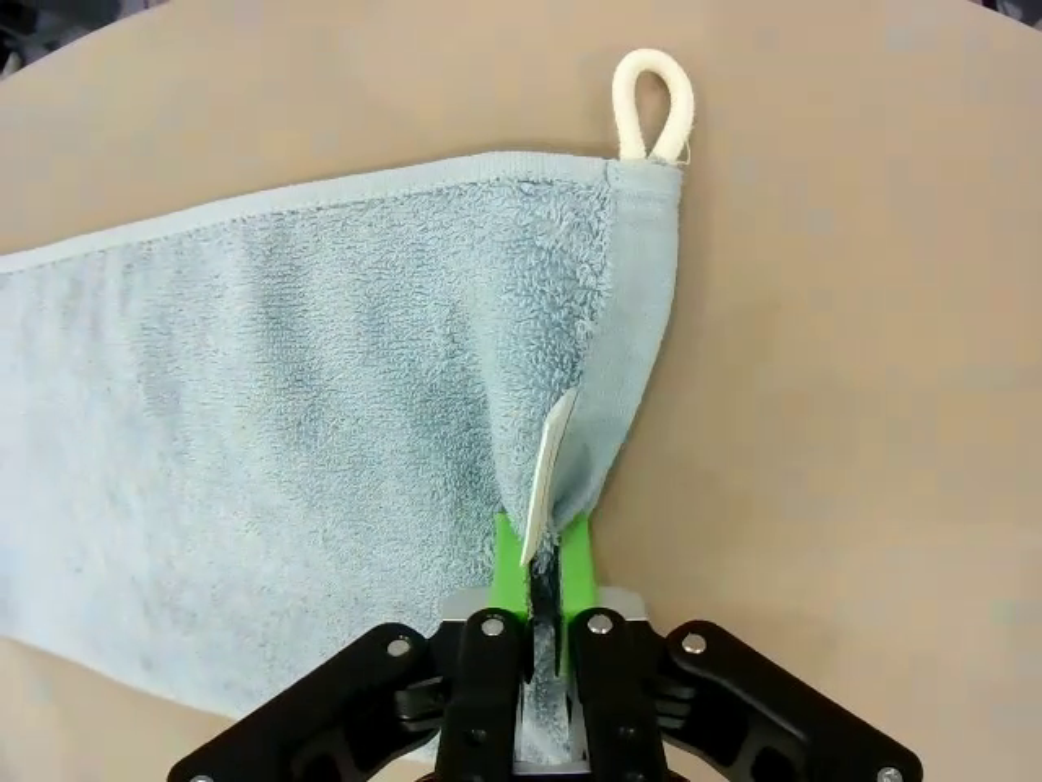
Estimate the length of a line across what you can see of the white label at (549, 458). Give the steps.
Real size ≈ 3.9 cm
Edges: (526, 566), (563, 393)
Size in the image = √((563 - 526)² + (566 - 393)²) = 177 px
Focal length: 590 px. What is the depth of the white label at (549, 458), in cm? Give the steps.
Depth = focal length · real size / size in the image = 590 · 3.9 / 177 = 13.0 cm
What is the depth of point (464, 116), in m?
0.140
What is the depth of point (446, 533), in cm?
16.1
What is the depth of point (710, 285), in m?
0.140
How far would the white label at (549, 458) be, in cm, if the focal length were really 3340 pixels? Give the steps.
Depth = focal length · real size / size in the image = 3340 · 3.9 / 177 = 73.6 cm
